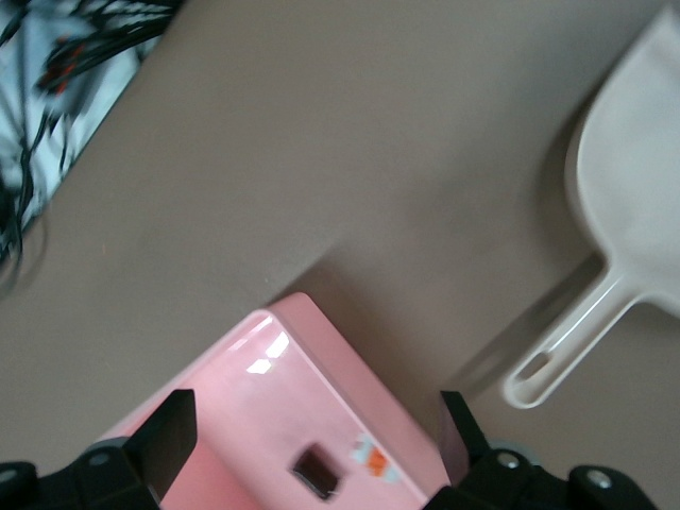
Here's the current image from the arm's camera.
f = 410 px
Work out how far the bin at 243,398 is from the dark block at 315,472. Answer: 110 millimetres
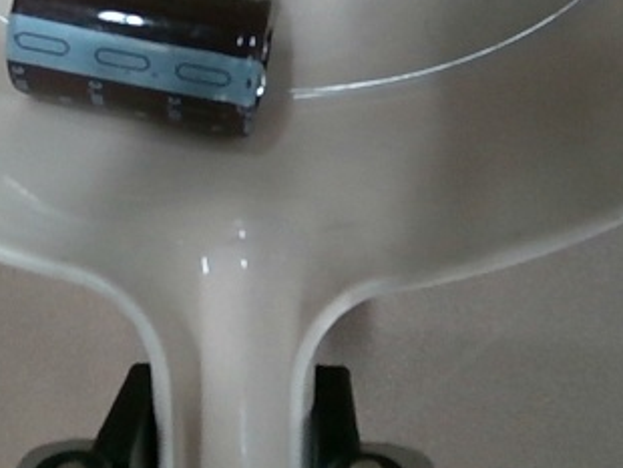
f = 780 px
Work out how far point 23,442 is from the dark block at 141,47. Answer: 151 millimetres
